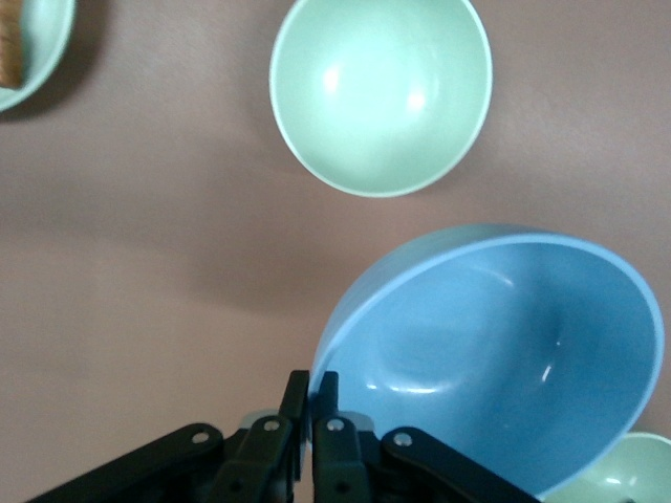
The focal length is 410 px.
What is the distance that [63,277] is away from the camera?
34.0cm

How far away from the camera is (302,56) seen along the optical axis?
257 millimetres

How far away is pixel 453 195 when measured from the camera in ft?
1.07

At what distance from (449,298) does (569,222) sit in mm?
211

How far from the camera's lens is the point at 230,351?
0.37 metres

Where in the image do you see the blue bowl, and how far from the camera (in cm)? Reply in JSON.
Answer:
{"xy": [493, 345], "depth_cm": 19.6}

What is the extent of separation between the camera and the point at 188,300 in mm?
351

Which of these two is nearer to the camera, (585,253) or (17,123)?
(585,253)

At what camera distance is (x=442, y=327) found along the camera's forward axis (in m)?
0.19

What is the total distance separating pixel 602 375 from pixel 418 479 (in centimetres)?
11.4

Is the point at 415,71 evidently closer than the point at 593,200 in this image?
Yes

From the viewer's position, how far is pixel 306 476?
0.42 m

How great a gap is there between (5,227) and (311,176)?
0.25m

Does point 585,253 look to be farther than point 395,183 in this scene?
No

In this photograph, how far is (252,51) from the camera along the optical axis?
0.940ft

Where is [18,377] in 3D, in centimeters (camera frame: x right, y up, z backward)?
(-29.7, -11.3, -37.3)

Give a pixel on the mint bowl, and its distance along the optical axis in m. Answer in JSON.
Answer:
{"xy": [381, 94], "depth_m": 0.289}

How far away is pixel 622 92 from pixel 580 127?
0.04m

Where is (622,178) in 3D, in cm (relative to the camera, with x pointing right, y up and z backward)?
(22.9, 6.2, -32.5)
